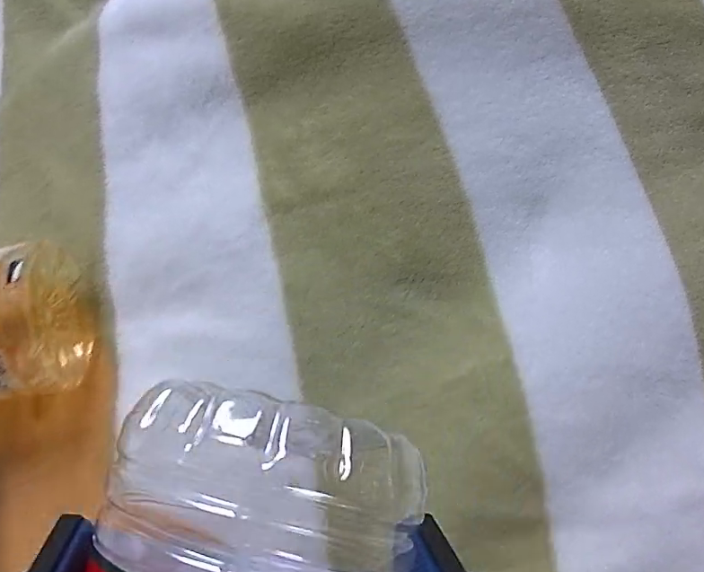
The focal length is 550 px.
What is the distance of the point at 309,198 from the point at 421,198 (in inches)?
1.63

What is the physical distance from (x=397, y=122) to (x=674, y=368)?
5.34 inches

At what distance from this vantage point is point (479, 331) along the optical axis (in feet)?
0.60

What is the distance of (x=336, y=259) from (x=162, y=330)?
0.07 meters

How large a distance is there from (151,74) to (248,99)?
5.4 cm

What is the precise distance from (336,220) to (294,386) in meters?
0.06

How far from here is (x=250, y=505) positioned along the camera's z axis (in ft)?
0.27

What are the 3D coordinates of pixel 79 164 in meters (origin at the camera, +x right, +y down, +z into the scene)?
(-0.121, -0.060, 0.227)

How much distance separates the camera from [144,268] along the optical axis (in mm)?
205

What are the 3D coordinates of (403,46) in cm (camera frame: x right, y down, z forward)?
(2.5, -10.0, 21.4)

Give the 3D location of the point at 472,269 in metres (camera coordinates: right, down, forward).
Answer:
(0.043, -0.007, 0.191)

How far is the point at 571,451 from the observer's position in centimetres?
16.5

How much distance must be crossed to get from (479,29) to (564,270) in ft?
0.34

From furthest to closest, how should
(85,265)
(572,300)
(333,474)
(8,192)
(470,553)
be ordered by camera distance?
(8,192) → (85,265) → (572,300) → (470,553) → (333,474)

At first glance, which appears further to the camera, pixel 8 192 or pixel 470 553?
pixel 8 192

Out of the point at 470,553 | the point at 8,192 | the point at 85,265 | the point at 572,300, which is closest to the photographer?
the point at 470,553

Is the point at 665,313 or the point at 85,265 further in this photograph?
the point at 85,265

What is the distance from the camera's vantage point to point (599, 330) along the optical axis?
0.18 m

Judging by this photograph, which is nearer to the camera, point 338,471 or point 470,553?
point 338,471

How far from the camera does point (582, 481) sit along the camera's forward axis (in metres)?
0.16

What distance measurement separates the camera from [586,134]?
0.20 m

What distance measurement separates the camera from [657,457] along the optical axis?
0.16m

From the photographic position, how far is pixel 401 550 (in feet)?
0.30
